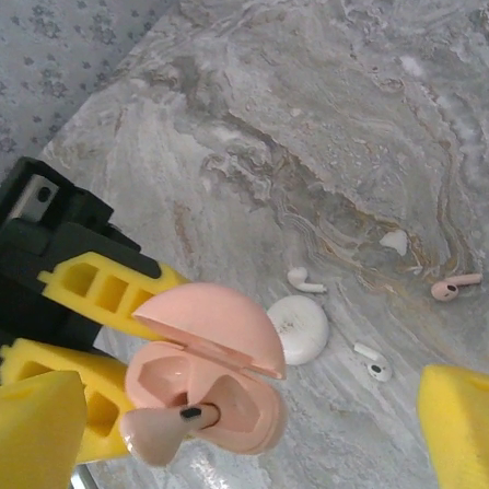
(1) In the camera's view, should the gripper head right or left to get from the pale pink earbud at (443, 291) to the round white disc?
Solution: Left
(2) To push the round white disc away from the pale pink earbud at (443, 291), which side of the round white disc does my hand go on, right or left, from the camera's view?
Solution: Right
